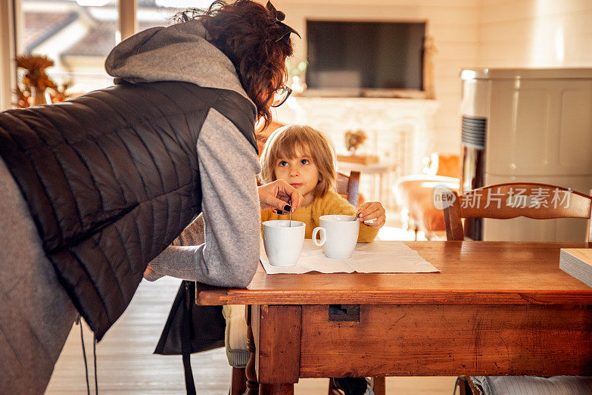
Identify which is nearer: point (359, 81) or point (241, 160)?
point (241, 160)

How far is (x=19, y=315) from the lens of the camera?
872mm

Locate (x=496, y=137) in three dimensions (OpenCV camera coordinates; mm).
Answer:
(977, -294, 2993)

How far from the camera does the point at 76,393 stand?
2.20 m

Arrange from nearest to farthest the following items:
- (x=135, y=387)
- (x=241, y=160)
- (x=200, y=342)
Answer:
(x=241, y=160) → (x=200, y=342) → (x=135, y=387)

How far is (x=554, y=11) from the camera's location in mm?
4290

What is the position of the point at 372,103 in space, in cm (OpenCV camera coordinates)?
(71, -88, 571)

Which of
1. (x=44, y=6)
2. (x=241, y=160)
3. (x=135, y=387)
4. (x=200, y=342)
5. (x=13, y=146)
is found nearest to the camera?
(x=13, y=146)

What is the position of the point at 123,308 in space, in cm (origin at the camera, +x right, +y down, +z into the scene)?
(-29, 18, 101)

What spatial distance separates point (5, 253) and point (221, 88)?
0.44 metres

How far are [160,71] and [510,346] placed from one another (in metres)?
0.83

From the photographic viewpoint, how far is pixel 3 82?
505 centimetres

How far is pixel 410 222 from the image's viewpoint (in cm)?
466

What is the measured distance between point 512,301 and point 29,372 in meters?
0.83

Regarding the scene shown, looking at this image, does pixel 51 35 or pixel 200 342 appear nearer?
pixel 200 342

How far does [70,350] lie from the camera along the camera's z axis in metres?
2.62

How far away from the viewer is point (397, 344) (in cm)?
117

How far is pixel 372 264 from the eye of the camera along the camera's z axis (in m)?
1.31

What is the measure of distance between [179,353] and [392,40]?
4.73 metres

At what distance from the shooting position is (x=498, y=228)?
299 centimetres

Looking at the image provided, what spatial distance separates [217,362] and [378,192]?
354 cm

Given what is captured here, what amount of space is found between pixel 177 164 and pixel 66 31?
4.84 m

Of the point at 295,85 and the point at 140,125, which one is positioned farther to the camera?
the point at 295,85
